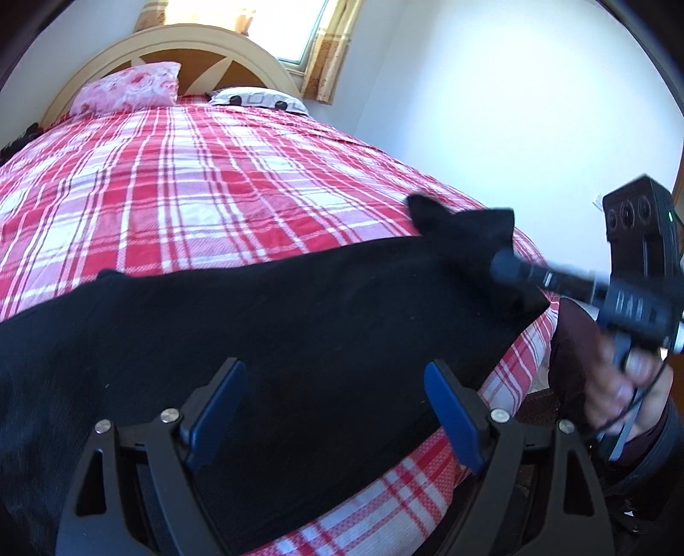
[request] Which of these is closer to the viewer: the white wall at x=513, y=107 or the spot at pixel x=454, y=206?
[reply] the spot at pixel x=454, y=206
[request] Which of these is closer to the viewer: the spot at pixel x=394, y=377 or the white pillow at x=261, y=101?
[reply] the spot at pixel x=394, y=377
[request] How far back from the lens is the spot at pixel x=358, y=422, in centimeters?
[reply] 12.8 centimeters
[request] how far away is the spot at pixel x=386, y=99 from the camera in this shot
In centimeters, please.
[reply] 177.5 centimeters
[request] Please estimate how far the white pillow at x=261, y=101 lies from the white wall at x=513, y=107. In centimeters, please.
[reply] 157.3 centimeters
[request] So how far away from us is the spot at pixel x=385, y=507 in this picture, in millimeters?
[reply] 104 millimeters
